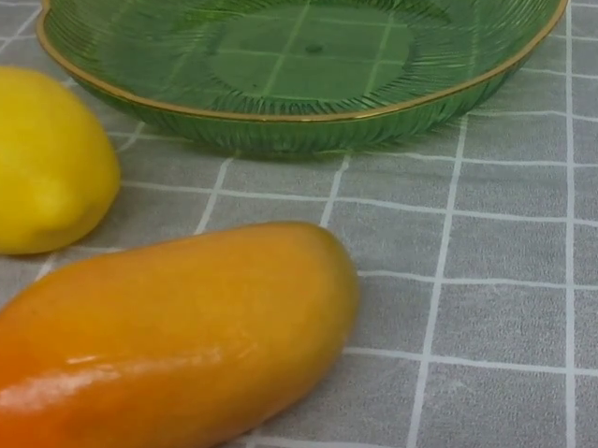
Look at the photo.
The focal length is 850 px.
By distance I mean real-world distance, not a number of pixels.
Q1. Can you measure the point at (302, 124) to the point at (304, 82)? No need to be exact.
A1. 9 centimetres

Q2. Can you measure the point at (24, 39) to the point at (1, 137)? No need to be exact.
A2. 19 centimetres

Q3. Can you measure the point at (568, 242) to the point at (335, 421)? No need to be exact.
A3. 12 centimetres

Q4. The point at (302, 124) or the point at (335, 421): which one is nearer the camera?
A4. The point at (335, 421)

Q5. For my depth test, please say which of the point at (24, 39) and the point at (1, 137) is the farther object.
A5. The point at (24, 39)

